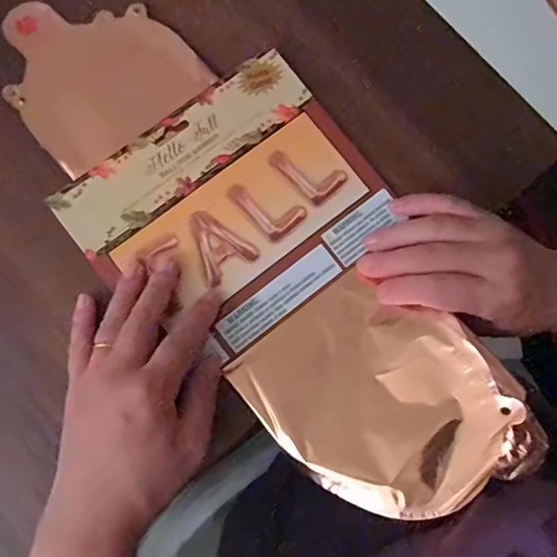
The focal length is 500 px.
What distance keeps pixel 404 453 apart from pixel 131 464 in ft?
0.490

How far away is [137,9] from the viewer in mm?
366

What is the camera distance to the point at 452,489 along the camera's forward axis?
0.876ft

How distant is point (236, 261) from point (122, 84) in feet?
0.501

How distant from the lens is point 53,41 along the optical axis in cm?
36.1

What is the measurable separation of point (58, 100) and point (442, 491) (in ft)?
1.154

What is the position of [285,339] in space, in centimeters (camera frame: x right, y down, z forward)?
(0.5, 4.0, 32.9)

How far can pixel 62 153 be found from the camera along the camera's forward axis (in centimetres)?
34.4

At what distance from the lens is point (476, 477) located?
26.4 centimetres

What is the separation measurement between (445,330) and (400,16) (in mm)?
245

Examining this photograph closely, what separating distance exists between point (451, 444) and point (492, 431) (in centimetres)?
2.3

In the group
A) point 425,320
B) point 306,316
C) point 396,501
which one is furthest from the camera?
point 306,316

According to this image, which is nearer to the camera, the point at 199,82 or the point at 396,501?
the point at 396,501

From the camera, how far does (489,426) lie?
0.269m

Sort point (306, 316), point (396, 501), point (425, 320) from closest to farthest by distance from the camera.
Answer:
point (396, 501)
point (425, 320)
point (306, 316)

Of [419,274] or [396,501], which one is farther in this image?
[419,274]

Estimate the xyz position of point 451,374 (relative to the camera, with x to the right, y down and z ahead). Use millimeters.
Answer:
(99, 55, 285)

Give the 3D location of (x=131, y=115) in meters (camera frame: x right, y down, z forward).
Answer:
(-0.104, -0.115, 0.351)

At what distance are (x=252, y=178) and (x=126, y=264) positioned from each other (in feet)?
0.339

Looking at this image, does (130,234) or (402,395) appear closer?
(402,395)

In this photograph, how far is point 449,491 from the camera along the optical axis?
26.7cm

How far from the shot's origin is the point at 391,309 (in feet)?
1.030

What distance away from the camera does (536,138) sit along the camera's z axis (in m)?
0.370
